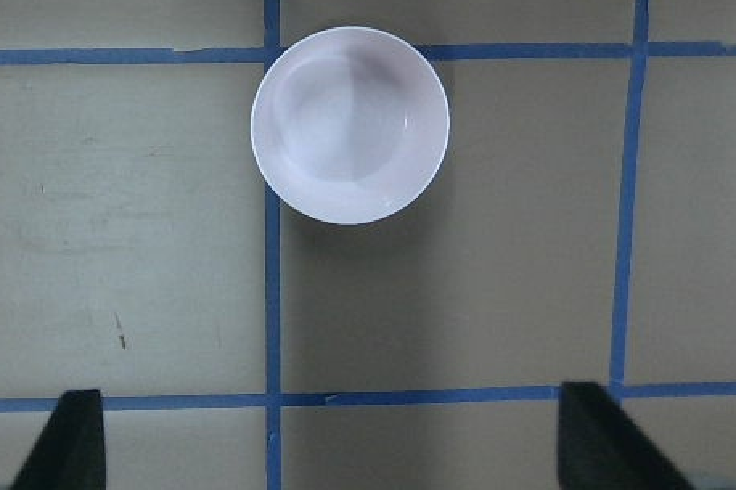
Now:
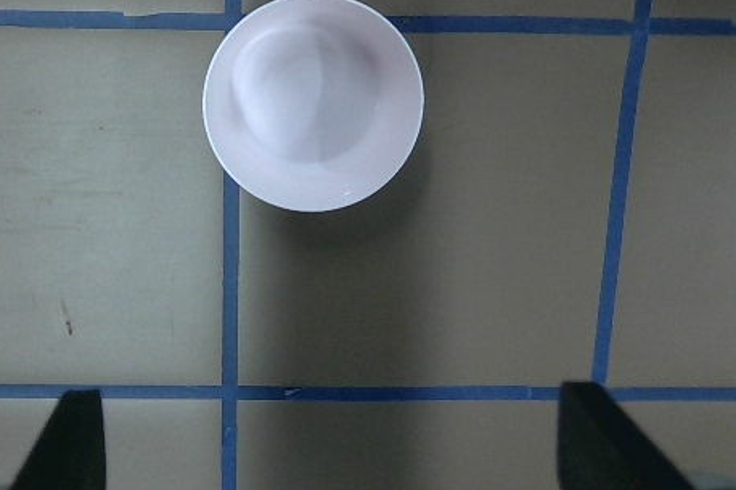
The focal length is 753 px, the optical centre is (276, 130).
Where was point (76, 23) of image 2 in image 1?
[129, 59]
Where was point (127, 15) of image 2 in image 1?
[176, 50]
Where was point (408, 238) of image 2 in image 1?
[436, 249]
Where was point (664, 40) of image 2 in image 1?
[662, 62]
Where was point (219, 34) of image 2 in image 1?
[259, 66]
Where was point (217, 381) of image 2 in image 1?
[262, 389]
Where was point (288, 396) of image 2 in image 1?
[327, 401]
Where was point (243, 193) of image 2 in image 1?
[284, 210]
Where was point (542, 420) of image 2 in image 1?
hidden
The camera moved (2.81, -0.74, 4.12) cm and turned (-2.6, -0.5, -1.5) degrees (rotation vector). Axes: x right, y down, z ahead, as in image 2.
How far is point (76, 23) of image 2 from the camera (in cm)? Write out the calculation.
Same point in image 1: (129, 59)
Lens distortion: small
Without the rotation = (129, 59) rotated by (2.6, 0.5, 1.5) degrees = (137, 21)
Disparity in x = 137 − 76 = 61 px
Pixels from centre = 137 − 276 = -139 px
Depth = (focal length × move right − pixels from centre × move ahead) ÷ disparity = (753 × 2.81 − (-139) × 4.12) ÷ 61 = (2115.93 − (-572.68)) ÷ 61 = 2688.61 ÷ 61 = 44.1 cm
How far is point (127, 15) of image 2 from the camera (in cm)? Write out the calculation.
Same point in image 1: (176, 50)
Lens distortion: small
Without the rotation = (176, 50) rotated by (2.6, 0.5, 1.5) degrees = (185, 13)
Disparity in x = 185 − 127 = 58 px
Pixels from centre = 185 − 276 = -91 px
Depth = (focal length × move right − pixels from centre × move ahead) ÷ disparity = (753 × 2.81 − (-91) × 4.12) ÷ 58 = (2115.93 − (-374.92)) ÷ 58 = 2490.85 ÷ 58 = 42.9 cm
